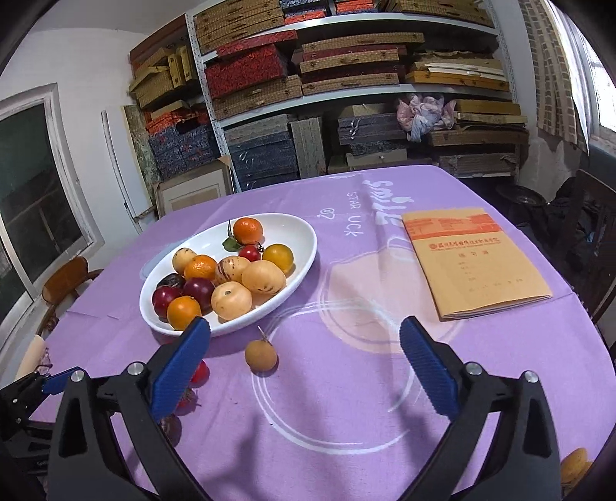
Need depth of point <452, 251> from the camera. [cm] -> 25.1 centimeters
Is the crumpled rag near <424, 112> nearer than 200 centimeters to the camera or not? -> yes
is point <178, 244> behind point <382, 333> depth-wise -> yes
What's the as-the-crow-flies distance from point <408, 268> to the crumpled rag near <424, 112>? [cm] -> 114.9 centimeters
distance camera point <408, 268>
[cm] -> 25.5 centimeters
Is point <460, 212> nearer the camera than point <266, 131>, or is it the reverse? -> point <460, 212>
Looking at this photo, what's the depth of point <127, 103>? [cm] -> 107.7 centimeters
